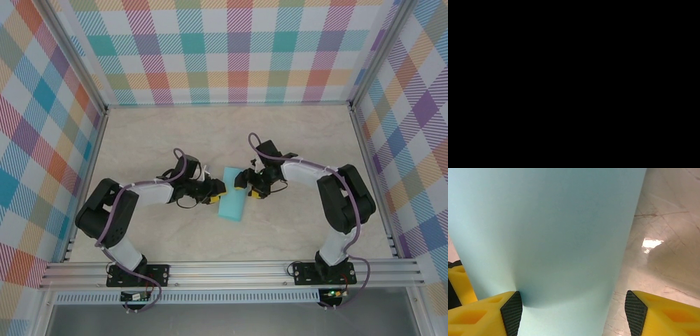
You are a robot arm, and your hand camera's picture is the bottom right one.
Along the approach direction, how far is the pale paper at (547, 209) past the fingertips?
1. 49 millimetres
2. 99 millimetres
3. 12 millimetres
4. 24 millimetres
3
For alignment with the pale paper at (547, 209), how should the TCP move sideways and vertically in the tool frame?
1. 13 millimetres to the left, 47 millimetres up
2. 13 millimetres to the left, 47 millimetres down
1
